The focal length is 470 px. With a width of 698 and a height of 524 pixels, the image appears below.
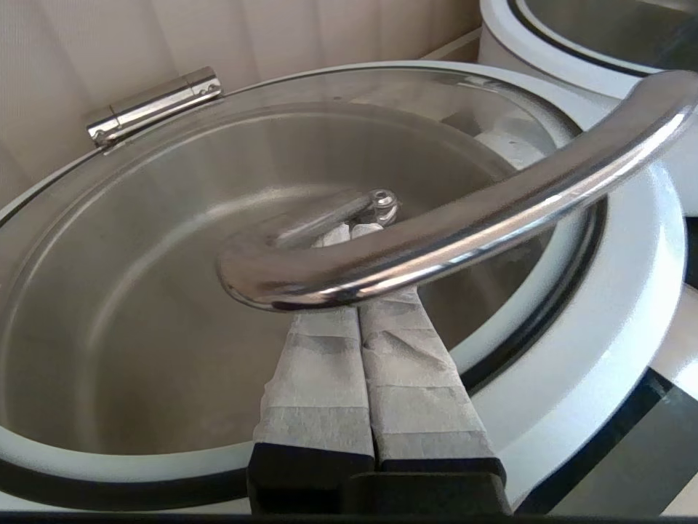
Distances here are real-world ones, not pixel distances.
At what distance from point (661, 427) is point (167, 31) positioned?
473 mm

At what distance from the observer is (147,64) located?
39.4cm

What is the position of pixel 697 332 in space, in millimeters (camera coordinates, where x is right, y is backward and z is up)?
(253, -361, -51)

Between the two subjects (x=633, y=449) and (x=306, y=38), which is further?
(x=306, y=38)

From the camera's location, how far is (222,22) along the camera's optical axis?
16.37 inches

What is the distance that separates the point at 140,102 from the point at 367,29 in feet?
0.886

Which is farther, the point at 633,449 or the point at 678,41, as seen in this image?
the point at 678,41

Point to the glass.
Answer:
(136,291)

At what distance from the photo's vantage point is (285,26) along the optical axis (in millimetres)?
456

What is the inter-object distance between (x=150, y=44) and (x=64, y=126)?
101 mm

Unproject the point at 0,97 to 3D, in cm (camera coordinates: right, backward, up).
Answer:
(-26.7, -33.9, 12.6)

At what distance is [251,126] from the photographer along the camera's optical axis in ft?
1.127

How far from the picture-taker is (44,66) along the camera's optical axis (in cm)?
34.8

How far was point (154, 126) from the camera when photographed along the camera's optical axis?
37.6 centimetres

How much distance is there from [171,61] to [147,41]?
0.084 feet

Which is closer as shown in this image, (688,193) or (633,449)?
(633,449)

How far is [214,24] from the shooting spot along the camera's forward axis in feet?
1.352

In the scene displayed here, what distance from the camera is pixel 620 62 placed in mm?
372
